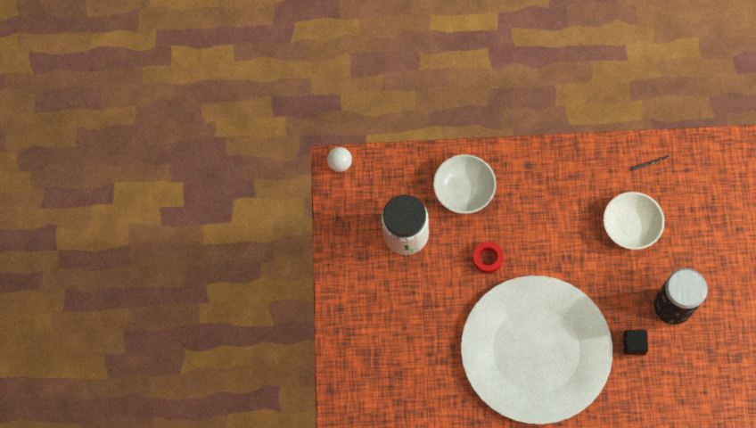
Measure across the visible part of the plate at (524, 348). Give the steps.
Physical span: about 24.6 cm
Edges: (462, 344), (612, 354)
Span in the image = sqrt((612 - 462)^2 + (354 - 344)^2) = 150 px
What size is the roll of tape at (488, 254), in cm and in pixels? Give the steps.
Physical span: about 5.4 cm
Edges: (488, 242), (488, 273)
Span in the image = 273 - 242 = 31 px
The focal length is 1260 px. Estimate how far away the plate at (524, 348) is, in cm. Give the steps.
Distance = focal length * physical span / span in the image = 1260 * 24.6 / 150 = 206.6 cm
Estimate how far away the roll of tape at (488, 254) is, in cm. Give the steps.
Distance = focal length * physical span / span in the image = 1260 * 5.4 / 31 = 219.5 cm
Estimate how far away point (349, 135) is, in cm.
318.5
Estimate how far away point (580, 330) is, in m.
2.107
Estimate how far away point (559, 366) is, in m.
2.092
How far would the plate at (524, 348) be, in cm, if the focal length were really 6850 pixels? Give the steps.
Distance = focal length * physical span / span in the image = 6850 * 24.6 / 150 = 1123.4 cm
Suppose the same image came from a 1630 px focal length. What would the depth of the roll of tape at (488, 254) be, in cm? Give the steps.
Distance = focal length * physical span / span in the image = 1630 * 5.4 / 31 = 283.9 cm
